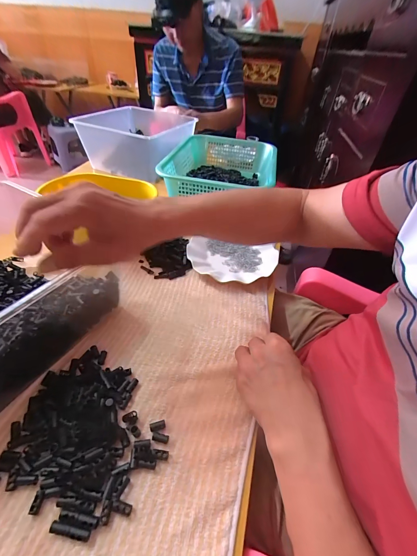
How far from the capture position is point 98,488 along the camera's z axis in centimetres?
25.7

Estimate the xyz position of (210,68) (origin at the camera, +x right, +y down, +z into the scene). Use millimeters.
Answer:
(12, -1015, 1238)

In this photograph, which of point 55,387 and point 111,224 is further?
point 55,387

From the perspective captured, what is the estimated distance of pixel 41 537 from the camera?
23.4 centimetres

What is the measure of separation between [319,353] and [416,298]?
5.08 inches

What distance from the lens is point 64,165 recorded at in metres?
2.071

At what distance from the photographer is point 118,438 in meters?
0.290

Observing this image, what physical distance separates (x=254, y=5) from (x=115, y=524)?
2686mm

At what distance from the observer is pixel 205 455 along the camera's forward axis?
11.34 inches

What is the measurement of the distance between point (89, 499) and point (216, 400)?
0.160 metres

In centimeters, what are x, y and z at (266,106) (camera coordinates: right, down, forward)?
(37.9, -112.6, 167.7)

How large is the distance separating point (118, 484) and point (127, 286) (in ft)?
0.955

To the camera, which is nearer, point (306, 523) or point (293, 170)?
point (306, 523)

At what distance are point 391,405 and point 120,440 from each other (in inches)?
10.94

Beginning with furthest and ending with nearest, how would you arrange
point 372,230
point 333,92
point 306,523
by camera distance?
point 333,92, point 372,230, point 306,523

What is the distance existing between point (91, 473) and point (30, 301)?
0.187m

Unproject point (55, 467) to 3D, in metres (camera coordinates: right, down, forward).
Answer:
(-0.159, 0.197, 0.267)

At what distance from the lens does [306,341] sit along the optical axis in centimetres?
47.3

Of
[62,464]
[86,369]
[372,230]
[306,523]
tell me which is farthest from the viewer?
[86,369]

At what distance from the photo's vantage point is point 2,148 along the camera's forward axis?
1872 millimetres

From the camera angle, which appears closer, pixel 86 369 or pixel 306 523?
pixel 306 523

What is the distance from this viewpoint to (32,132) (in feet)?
6.657

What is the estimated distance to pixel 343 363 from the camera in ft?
0.925
